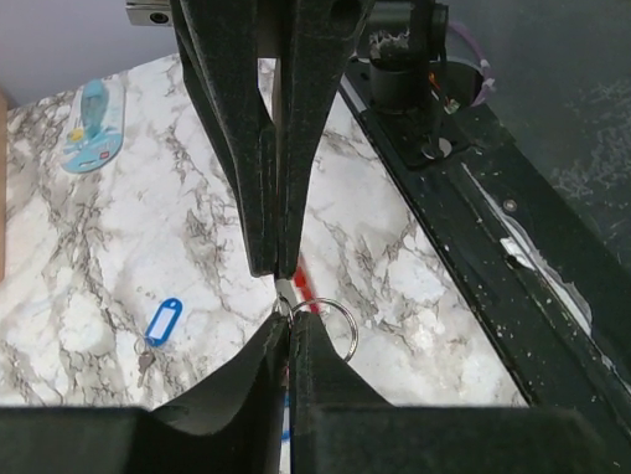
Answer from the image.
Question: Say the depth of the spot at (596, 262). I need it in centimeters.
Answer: About 41.0 cm.

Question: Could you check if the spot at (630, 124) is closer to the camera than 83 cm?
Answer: Yep.

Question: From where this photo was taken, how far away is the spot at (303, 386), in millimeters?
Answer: About 87 mm.

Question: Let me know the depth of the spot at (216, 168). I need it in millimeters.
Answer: About 547 mm.

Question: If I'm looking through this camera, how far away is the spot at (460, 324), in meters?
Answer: About 0.398 m.

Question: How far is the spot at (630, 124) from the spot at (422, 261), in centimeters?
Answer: About 26.5 cm.

